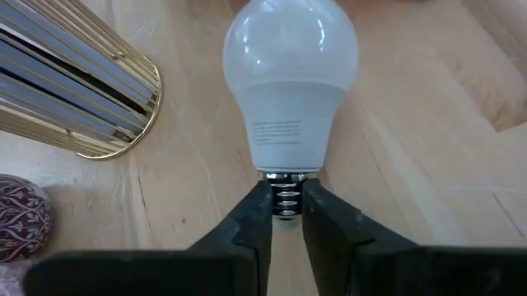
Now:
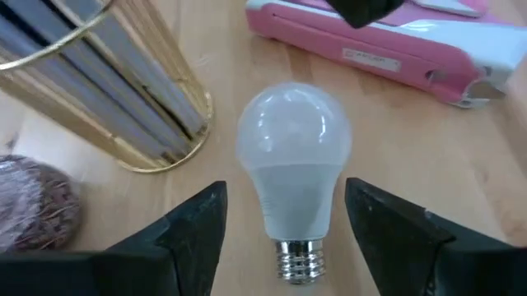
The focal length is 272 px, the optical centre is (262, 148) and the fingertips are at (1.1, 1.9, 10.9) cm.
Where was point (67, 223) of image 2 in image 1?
[34, 226]
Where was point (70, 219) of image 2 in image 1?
[38, 222]
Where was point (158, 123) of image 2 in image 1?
[104, 104]
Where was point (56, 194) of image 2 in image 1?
[14, 199]
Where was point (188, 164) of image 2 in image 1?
[146, 139]
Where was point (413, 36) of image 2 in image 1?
out of view
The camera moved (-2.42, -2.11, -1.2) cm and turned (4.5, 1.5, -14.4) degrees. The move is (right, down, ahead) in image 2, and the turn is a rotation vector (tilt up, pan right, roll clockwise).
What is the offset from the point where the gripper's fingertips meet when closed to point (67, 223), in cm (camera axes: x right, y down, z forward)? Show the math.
Match in image 1: (34, 226)
Lens distortion: small
Without the rotation = (34, 226) rotated by (-4.5, -1.5, 14.4) degrees = (2, 188)
Parallax in x = 2 − 67 = -65 px
Pixels from centre = 2 − 262 = -260 px
Depth = (focal length × move right − pixels from centre × move ahead) / parallax = (272 × (-2.42) − (-260) × (-1.2)) / (-65) = (-658.24 − 312) / (-65) = -970.24 / (-65) = 14.9 cm
Right of the camera = (x − centre x) × depth / focal length = (67 − 262) × 14.9 / 272 = -10.7 cm
Down from the camera = (y − centre y) × depth / focal length = (223 − 148) × 14.9 / 272 = 4.1 cm
From the fingertips = (right, down, depth) − fingertips = (-10.7, 4.1, 14.9) − (1.1, 1.9, 10.9) = (-11.8, 2.2, 4.0) cm
Between the fingers? no
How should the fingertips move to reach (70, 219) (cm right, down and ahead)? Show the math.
Match in image 1: (38, 222)
Lens distortion: small
Without the rotation = (38, 222) rotated by (-4.5, -1.5, 14.4) degrees = (7, 185)
Parallax in x = 7 − 70 = -63 px
Pixels from centre = 7 − 262 = -255 px
Depth = (focal length × move right − pixels from centre × move ahead) / parallax = (272 × (-2.42) − (-255) × (-1.2)) / (-63) = (-658.24 − 306) / (-63) = -964.24 / (-63) = 15.3 cm
Right of the camera ≈ -11.0 cm
Down from the camera ≈ 4.1 cm
From the fingertips = (right, down, depth) − fingertips = (-11.0, 4.1, 15.3) − (1.1, 1.9, 10.9) = (-12.1, 2.2, 4.4) cm
Between the fingers? no
